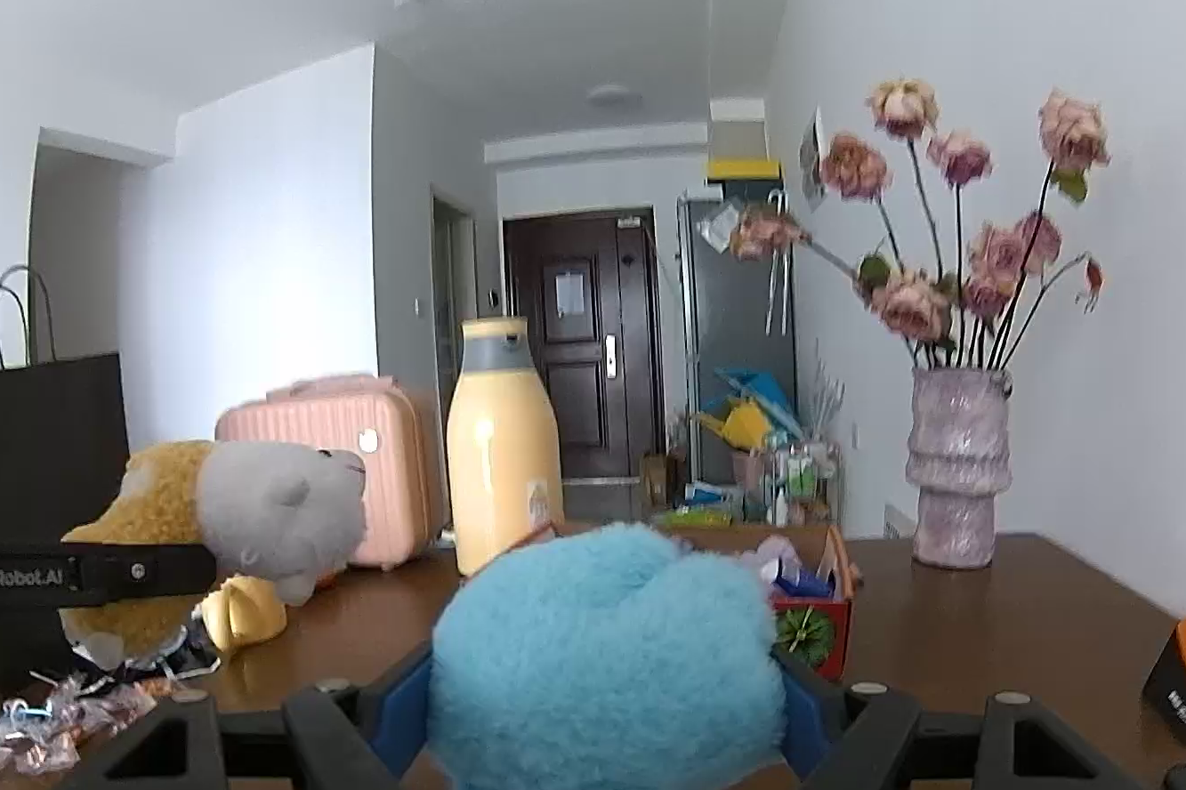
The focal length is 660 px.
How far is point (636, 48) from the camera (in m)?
2.991
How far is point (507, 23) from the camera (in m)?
2.631
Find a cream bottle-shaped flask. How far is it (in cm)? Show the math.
Location: (504, 444)
Edge pixels: (446, 449), (558, 440)
Size in the image = sqrt((558 - 446)^2 + (449 - 440)^2) = 112 px
Physical size: about 14.0 cm
Distance from the camera = focal length * physical size / size in the image = 660 * 14.0 / 112 = 82.5 cm
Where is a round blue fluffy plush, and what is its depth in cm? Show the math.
Location: (601, 657)
Edge pixels: (430, 702), (772, 656)
Size in the image = sqrt((772 - 430)^2 + (702 - 656)^2) = 345 px
Physical size: about 6.9 cm
Distance from the camera = focal length * physical size / size in the image = 660 * 6.9 / 345 = 13.2 cm
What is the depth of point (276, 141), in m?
2.807
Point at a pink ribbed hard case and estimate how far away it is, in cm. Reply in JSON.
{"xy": [395, 487], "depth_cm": 81.6}
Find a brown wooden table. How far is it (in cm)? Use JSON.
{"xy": [1002, 622], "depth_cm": 56.4}
